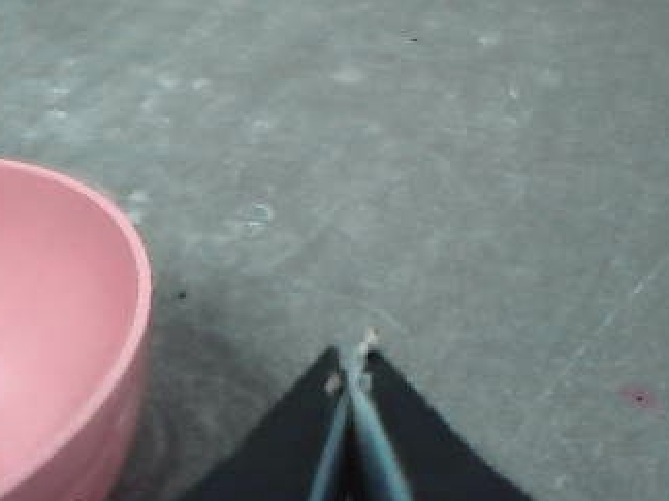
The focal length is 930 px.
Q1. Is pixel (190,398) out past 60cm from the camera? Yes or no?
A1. no

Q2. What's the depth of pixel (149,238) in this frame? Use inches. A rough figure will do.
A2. 14in

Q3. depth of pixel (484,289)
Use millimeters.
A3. 336mm

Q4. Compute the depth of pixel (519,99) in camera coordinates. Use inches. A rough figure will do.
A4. 18in

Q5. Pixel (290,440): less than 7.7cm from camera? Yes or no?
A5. no

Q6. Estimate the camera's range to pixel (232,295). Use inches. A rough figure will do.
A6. 13in

